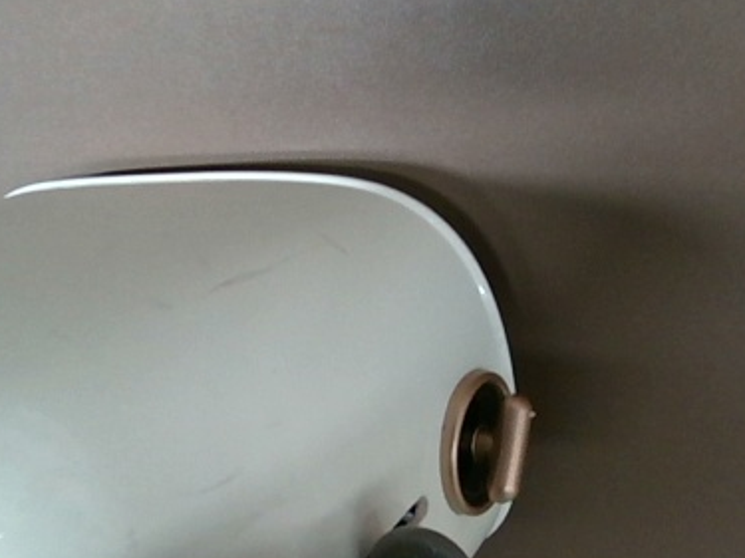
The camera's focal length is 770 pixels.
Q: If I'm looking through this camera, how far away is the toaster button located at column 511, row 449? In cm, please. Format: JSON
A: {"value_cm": 20.6}
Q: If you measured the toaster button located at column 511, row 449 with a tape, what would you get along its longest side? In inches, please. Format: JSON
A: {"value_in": 1.5}
